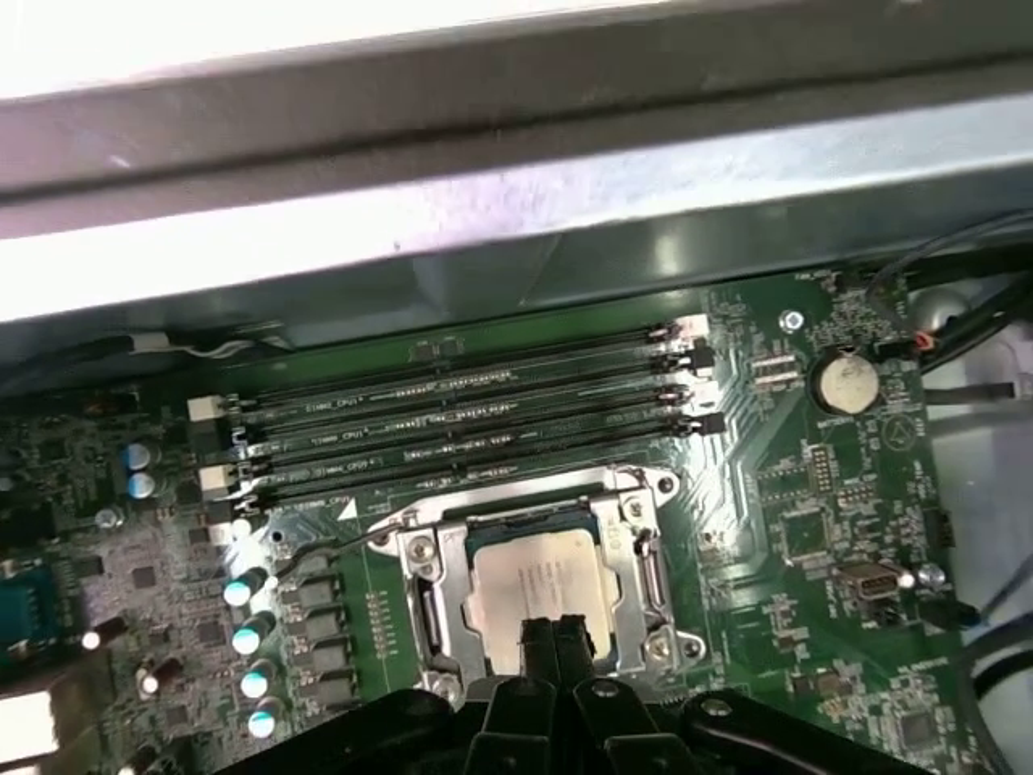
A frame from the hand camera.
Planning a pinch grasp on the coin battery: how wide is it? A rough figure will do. 0.02 meters
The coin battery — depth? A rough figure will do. 0.21 meters
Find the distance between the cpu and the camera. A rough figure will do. 0.20 meters
